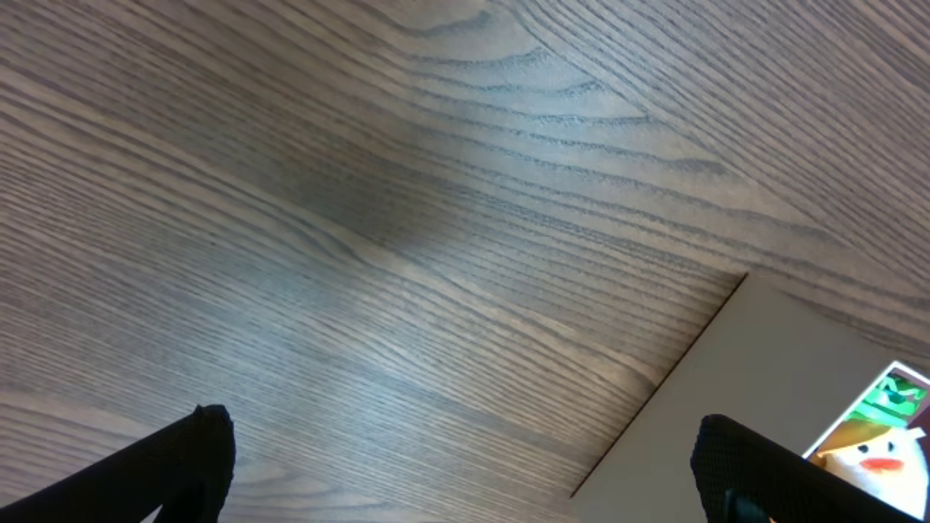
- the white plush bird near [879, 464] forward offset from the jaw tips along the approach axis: 0.126 metres
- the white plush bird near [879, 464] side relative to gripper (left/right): Right
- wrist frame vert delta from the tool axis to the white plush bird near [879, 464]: 0.156 metres down
